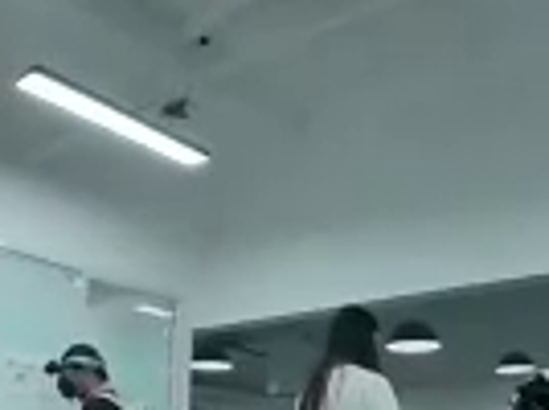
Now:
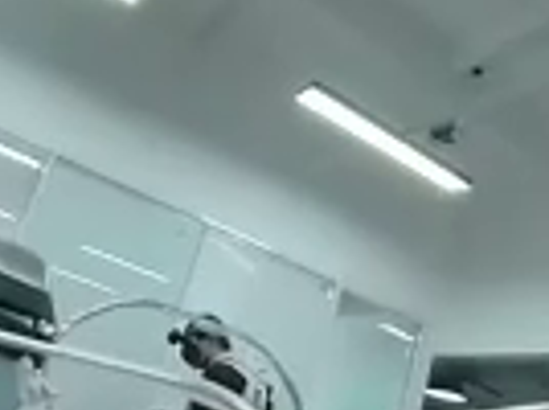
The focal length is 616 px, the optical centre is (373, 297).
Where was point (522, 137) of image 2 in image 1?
[255, 106]
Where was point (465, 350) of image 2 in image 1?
[222, 319]
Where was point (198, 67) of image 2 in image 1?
out of view
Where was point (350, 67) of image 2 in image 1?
[71, 46]
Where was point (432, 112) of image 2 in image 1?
[162, 88]
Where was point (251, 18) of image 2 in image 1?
out of view
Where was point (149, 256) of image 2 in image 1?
out of view
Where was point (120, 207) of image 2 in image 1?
out of view
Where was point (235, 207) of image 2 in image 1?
out of view
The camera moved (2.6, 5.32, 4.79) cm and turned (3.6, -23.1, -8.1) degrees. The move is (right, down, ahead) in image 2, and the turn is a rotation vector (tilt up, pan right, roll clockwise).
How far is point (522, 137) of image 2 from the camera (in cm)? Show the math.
Same point in image 1: (255, 106)
Lens distortion: too large to triangulate
Depth ≈ 455.0 cm
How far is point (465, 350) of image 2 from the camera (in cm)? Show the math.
Same point in image 1: (222, 319)
Lens distortion: small
With the camera's turn undone = (222, 319) rotated by (-3.6, 23.1, 8.1) degrees = (469, 354)
Shift in x = 469 - 465 = 4 px, too small to triangulate
Depth ≈ 507.9 cm
